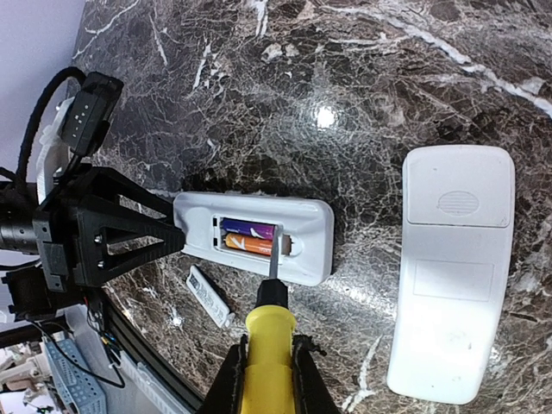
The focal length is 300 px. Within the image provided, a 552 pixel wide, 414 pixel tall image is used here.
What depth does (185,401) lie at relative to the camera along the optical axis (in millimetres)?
300

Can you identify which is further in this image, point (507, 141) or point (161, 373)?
point (161, 373)

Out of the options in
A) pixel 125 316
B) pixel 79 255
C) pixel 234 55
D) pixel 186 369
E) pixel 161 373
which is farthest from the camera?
pixel 125 316

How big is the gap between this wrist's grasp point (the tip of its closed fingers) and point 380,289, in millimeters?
87

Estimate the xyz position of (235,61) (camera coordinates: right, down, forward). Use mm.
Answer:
(-24, -106, 197)

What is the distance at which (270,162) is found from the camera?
0.618 ft

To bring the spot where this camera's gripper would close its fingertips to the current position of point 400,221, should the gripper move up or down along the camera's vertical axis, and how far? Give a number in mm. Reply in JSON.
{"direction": "up", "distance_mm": 45}

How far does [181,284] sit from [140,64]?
0.23 metres

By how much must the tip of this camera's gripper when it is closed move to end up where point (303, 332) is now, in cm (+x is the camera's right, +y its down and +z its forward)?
(2.4, 3.2, 9.3)

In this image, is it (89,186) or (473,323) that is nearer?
(473,323)

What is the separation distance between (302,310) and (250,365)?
11.3 cm

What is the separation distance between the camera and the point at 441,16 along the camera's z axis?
0.11m

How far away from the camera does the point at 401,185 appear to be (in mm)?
141

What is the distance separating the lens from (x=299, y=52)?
16.6 cm

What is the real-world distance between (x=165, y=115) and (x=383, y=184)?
20.0cm

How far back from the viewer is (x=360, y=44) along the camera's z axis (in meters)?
0.14

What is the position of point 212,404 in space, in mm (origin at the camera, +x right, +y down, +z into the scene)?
(-13, 47, 60)

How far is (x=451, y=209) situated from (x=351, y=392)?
0.454 feet

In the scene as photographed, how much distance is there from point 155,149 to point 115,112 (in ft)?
0.36

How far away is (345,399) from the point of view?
0.17 meters

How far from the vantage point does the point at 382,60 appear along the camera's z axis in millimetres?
138

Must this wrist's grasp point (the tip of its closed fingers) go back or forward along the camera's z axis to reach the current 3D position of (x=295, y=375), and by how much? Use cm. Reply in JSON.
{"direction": "back", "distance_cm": 2.1}

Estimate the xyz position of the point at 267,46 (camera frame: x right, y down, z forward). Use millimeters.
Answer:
(0, -109, 179)

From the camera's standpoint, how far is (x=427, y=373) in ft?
0.40

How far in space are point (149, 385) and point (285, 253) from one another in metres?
0.34

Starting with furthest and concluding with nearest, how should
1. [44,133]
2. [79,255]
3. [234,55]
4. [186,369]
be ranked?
[186,369] > [234,55] > [79,255] > [44,133]

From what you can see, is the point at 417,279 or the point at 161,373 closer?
the point at 417,279
